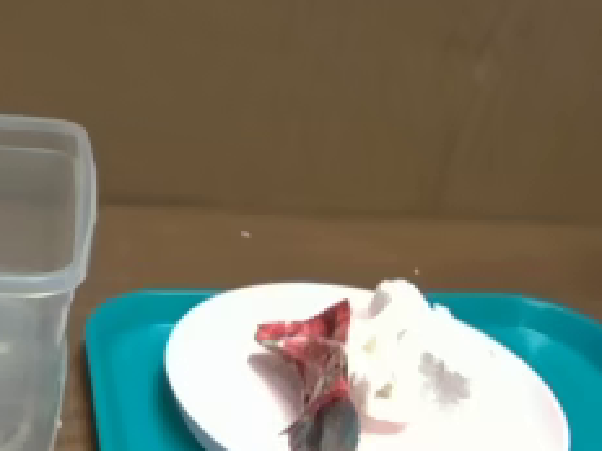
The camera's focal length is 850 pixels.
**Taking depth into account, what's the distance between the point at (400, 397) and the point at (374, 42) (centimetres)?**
about 28.2 centimeters

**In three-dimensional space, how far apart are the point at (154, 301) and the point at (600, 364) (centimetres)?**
about 25.4 centimeters

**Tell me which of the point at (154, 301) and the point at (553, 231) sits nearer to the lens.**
the point at (154, 301)

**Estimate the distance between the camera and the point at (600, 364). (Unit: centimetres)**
about 51.7 centimeters

